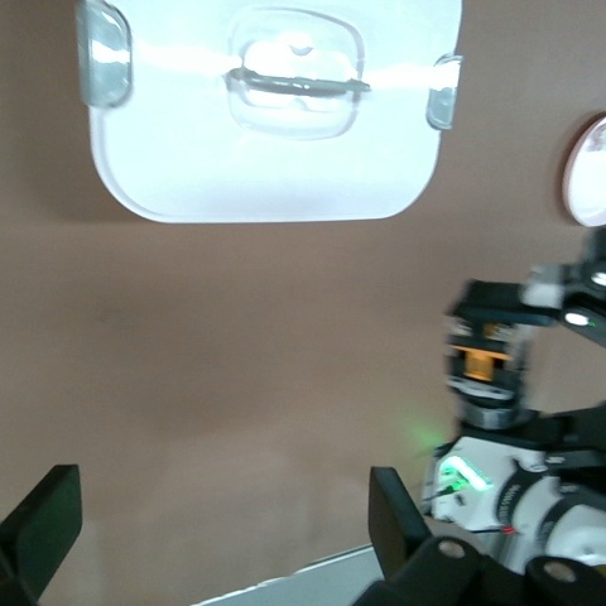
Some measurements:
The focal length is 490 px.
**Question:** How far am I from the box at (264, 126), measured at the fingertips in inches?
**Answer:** approx. 12.6 inches

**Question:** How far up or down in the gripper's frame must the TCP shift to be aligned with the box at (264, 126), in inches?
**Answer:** up: 7.5 inches

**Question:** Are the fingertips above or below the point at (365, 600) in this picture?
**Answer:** above

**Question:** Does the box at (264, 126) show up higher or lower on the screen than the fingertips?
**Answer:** higher

